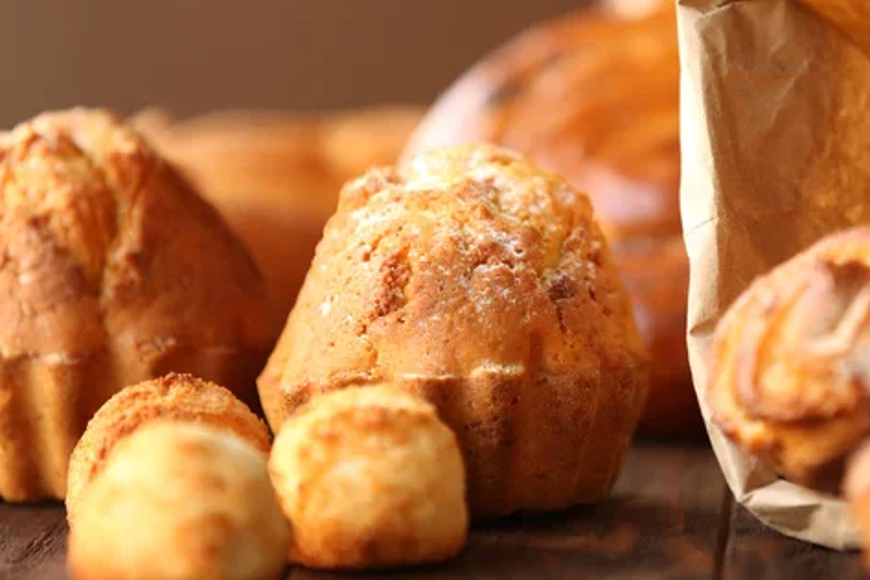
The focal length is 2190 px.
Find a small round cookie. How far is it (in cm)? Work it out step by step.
Pixel: (159, 407)
Endpoints: (74, 450), (236, 398)
Apparent size = sqrt((236 - 74)^2 + (450 - 398)^2) = 170 px
Physical size: about 3.4 cm
Depth = focal length * physical size / apparent size = 2190 * 3.4 / 170 = 43.8 cm
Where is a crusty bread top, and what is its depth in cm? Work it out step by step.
Pixel: (458, 278)
Endpoints: (304, 290), (613, 267)
Apparent size = sqrt((613 - 304)^2 + (290 - 267)^2) = 310 px
Physical size: about 6.5 cm
Depth = focal length * physical size / apparent size = 2190 * 6.5 / 310 = 45.9 cm
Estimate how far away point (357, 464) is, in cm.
40.8
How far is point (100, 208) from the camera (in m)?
0.491
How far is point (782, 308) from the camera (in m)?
0.385
